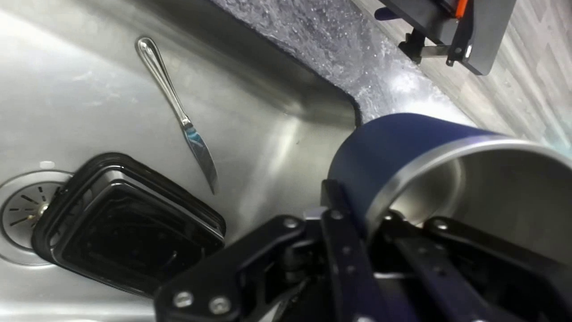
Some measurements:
Q1. What's the depth of the black container @ x=138, y=232 in this frame?
A1. 39.1 cm.

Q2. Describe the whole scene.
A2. A black gripper holds a blue cup with a metallic interior over the edge of a stainless steel sink. In the sink are a table knife and a black plastic container that partly covers the drain. A grey speckled countertop and a wood-look floor are visible beyond the sink.

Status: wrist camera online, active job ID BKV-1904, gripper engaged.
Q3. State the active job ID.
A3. The active job ID is BKV-1904.

Q4. Give me the range from the camera to the knife @ x=178, y=105.
A4. 41.9 cm.

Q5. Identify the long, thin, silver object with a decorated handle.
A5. It is a table knife.

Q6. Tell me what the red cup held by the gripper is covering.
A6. The cup is blue, not red.

Q7. If you stretched a string from the black container @ x=138, y=232 straight to the knife @ x=178, y=105, how long would it be?
A7. 16.3 cm.

Q8. The point at x=474, y=294 and the point at x=177, y=96: which is further from the camera?
A8. The point at x=177, y=96.

